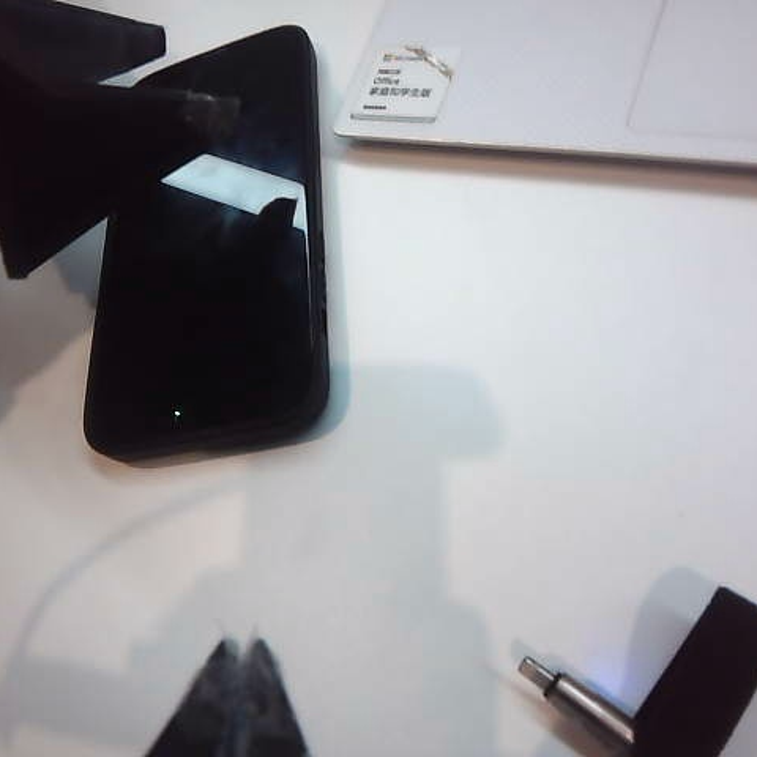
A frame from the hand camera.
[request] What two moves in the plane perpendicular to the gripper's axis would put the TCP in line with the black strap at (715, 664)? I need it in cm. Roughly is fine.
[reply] 9 right; 4 down
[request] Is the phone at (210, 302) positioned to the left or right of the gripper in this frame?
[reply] left
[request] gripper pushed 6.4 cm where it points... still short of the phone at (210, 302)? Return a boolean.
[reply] true
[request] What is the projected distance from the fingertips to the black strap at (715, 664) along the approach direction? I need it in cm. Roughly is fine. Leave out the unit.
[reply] 3
